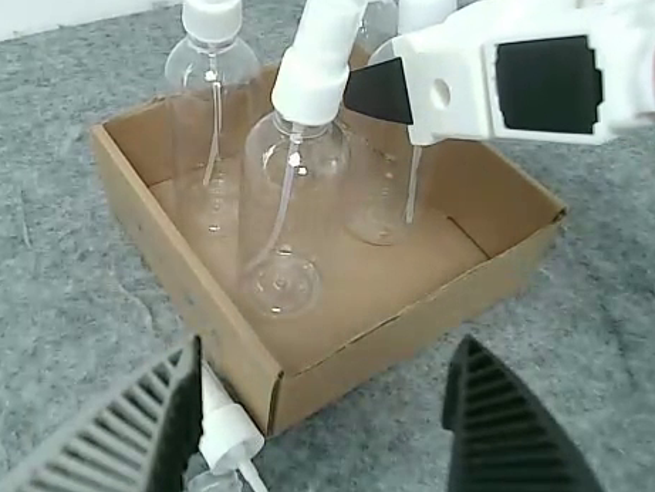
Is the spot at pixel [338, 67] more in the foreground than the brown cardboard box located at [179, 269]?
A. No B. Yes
B.
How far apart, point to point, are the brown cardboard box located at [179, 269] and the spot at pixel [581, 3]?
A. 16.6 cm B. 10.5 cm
A.
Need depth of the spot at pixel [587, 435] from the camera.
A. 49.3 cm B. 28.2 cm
B.
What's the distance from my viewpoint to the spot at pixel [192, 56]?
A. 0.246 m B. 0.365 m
A.
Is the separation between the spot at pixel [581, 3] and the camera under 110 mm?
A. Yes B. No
B.
